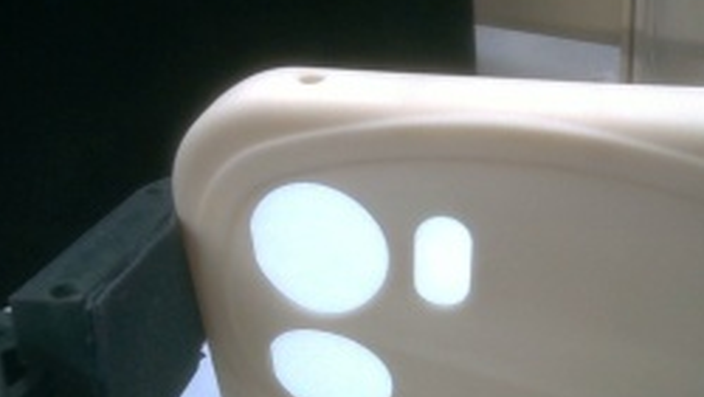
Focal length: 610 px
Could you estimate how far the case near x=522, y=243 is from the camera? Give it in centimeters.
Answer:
7.2 cm
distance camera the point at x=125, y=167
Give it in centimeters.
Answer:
108.7 cm
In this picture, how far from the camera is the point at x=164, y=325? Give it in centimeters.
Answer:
8.3 cm
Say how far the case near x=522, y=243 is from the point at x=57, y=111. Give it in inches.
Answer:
40.9 in
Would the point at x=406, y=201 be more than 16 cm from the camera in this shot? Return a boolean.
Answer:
False
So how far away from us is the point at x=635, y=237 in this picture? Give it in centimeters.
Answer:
6.8 cm
